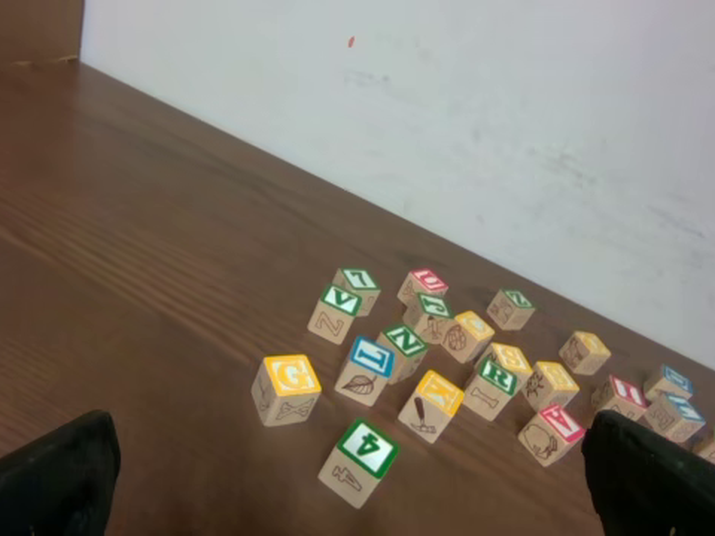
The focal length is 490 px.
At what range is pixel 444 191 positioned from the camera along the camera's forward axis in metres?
0.604

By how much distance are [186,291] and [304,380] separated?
128 millimetres

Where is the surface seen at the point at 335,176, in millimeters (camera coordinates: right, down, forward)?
(-29, -119, 629)

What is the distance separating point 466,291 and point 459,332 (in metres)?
0.125

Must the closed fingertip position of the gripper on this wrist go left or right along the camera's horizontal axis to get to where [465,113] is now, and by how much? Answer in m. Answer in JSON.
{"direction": "right", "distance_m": 0.127}

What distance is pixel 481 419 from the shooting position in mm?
372

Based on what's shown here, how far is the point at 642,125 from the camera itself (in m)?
0.524

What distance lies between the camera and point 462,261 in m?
0.593

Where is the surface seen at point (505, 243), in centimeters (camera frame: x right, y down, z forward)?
(18.6, -3.1, 61.4)

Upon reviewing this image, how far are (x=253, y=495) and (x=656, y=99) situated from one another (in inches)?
21.22

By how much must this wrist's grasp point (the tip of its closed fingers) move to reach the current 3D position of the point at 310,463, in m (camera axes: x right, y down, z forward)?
(-0.025, 0.081, 0.187)

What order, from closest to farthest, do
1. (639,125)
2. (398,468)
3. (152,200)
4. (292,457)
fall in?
(292,457) < (398,468) < (152,200) < (639,125)

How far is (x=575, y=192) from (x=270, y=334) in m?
0.406

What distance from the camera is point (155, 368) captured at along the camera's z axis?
29.4 centimetres

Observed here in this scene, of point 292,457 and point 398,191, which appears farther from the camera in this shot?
point 398,191

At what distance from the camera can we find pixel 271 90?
23.73 inches

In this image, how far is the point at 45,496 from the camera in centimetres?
7.3

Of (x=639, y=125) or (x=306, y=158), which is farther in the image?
(x=306, y=158)

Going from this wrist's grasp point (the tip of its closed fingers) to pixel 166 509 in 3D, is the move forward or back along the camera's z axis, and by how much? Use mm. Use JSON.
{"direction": "forward", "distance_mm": 136}

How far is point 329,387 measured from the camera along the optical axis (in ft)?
1.106

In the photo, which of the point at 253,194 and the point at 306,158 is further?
the point at 306,158

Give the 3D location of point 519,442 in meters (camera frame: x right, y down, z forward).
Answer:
(0.122, 0.132, 0.366)

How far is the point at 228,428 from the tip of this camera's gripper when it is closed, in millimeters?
208

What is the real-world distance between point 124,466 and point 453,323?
27.2 cm

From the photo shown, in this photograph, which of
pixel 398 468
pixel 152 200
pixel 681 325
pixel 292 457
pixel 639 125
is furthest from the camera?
pixel 681 325

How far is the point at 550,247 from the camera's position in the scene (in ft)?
1.978

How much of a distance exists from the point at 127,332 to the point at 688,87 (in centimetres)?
57.3
